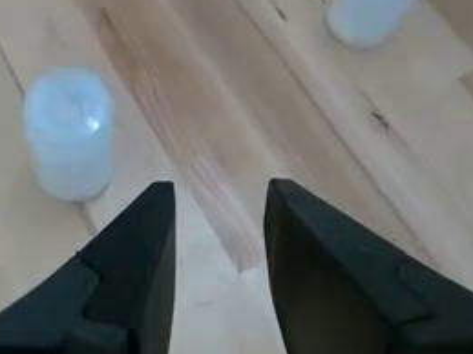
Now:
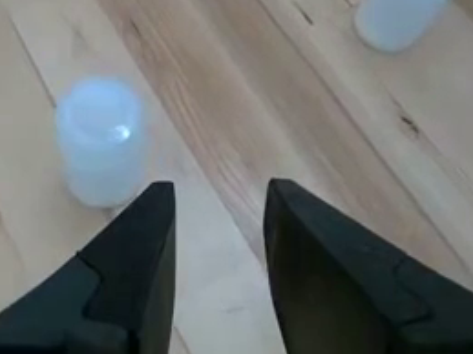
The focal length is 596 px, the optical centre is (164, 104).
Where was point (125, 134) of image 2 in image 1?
[94, 126]
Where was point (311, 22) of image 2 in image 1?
[284, 18]
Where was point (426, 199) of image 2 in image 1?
[395, 194]
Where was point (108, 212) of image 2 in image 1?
[81, 206]
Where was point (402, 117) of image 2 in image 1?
[373, 113]
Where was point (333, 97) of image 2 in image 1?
[305, 92]
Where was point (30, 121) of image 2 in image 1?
[0, 114]
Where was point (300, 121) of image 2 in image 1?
[272, 116]
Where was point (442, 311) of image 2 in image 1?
on the gripper
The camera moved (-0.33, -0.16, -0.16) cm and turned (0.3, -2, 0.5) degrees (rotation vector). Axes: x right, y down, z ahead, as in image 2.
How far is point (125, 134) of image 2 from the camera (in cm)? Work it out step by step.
In image 1: (94, 126)
Lens distortion: small
With the camera's turn undone = (94, 126) rotated by (-0.3, 2, -0.5) degrees = (115, 130)
Disparity in x = 115 - 125 = -10 px
Pixels from centre = 115 - 164 = -49 px
Depth = (focal length * move right - pixels from centre * move ahead) / disparity = (596 * (-0.33) - (-49) * (-0.16)) / (-10) = (-196.68 - 7.84) / (-10) = -204.52 / (-10) = 20.5 cm
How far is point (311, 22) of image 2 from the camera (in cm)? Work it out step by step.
In image 1: (284, 18)
Lens distortion: small
With the camera's turn undone = (284, 18) rotated by (-0.3, 2, -0.5) degrees = (305, 19)
Disparity in x = 305 - 311 = -6 px, too small to triangulate
Depth by eye ≈ 31.7 cm
